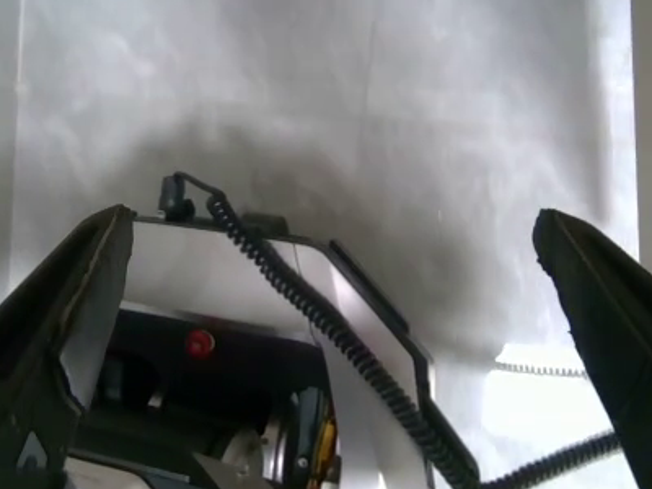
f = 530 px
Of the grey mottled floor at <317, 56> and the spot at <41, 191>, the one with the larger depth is the spot at <41, 191>.
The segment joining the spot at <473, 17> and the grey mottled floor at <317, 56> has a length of 0.200m.
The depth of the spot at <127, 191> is 0.782m.
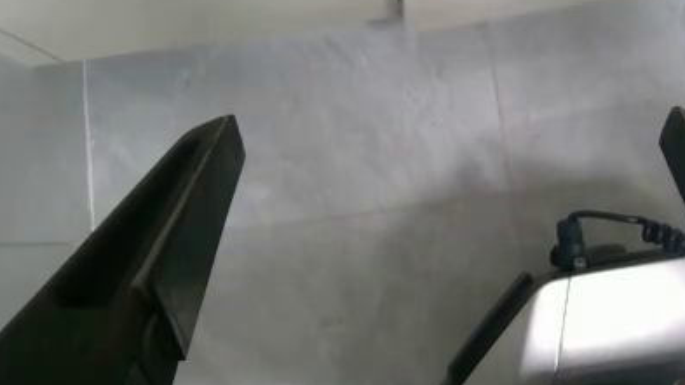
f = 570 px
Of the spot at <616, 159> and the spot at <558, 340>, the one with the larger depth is the spot at <616, 159>.
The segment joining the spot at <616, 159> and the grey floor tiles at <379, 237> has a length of 0.315m.
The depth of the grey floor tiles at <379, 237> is 0.710m.
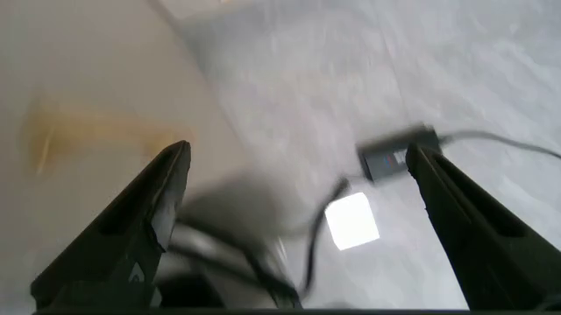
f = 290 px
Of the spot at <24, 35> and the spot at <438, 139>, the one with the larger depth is the spot at <438, 139>.
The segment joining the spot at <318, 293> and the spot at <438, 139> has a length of 0.518m.
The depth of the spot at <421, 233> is 0.753m.
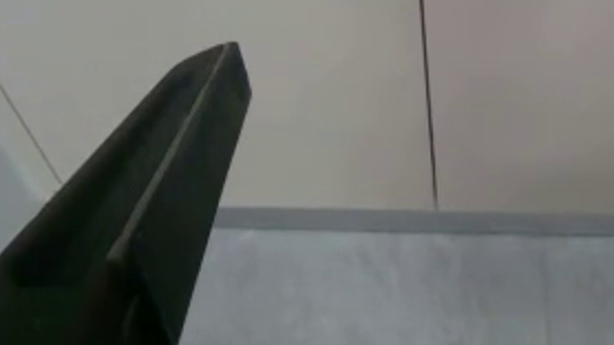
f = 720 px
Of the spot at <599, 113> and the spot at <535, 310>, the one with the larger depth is the spot at <535, 310>.
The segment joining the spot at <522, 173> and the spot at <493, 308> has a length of 0.162m.
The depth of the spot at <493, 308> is 0.750m.
